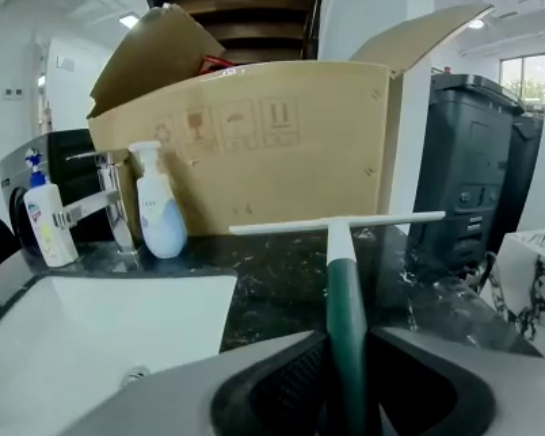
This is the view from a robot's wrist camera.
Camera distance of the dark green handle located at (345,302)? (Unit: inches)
approx. 4.1 in
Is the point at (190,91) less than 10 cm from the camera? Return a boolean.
false
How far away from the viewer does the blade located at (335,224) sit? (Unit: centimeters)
approx. 16.2 cm
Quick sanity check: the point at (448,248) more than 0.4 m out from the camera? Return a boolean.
true
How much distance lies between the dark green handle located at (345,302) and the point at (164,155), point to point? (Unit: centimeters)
approx. 33.8 cm
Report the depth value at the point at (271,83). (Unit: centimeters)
approx. 25.8 cm
